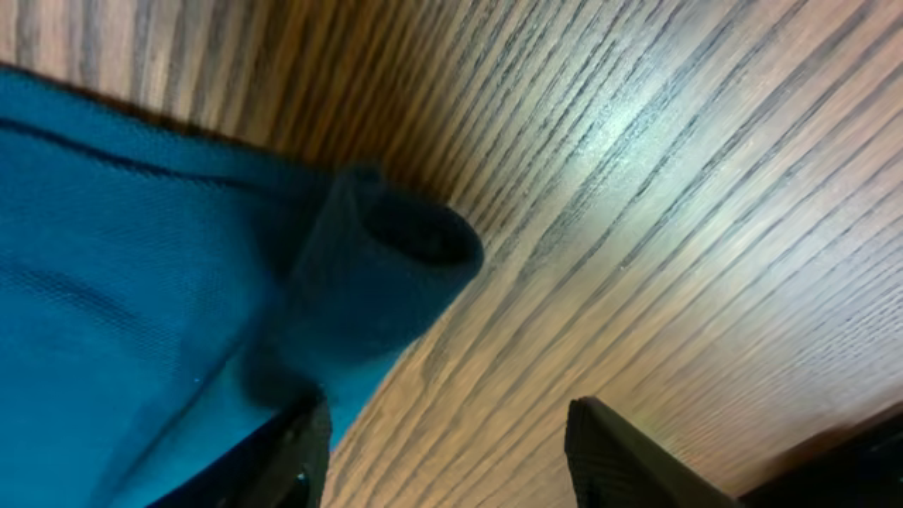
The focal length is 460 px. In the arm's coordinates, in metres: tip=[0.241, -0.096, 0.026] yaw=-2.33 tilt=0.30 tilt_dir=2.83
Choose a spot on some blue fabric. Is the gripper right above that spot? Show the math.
Blue fabric: pixel (227, 280)
Where the gripper would land: (431, 304)
Offset right in the image ≈ -0.048 m
Offset up in the image ≈ 0.013 m
Image right, in the arm's axes = (cos(yaw), sin(yaw)) = (cos(-2.33), sin(-2.33)) = (-0.688, -0.725)
Image up, in the arm's axes = (-sin(yaw), cos(yaw)) = (0.725, -0.688)
Move = offset right * image right + offset up * image up = -0.048 * (-0.688, -0.725) + 0.013 * (0.725, -0.688) = (0.042, 0.026) m
New position = tip + move = (0.241, -0.096) + (0.042, 0.026) = (0.283, -0.070) m
Length of the move = sqrt(0.042^2 + 0.026^2) = 0.049 m
Lined up (within 0.02 m)? 0.049 >= 0.02, so no
